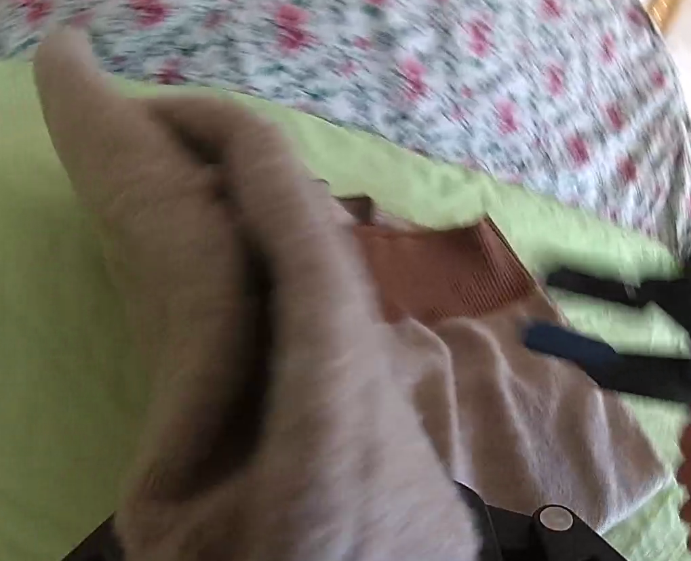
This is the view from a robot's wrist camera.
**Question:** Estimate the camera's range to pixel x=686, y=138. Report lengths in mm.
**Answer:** 607 mm from the camera.

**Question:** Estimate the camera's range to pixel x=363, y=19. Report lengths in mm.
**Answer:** 371 mm from the camera.

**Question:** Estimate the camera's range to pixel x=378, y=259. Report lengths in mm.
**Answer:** 319 mm from the camera.

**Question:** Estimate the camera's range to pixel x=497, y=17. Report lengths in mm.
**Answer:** 408 mm from the camera.

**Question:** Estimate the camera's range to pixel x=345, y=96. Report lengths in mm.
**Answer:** 422 mm from the camera.

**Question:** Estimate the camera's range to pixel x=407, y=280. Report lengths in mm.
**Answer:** 319 mm from the camera.

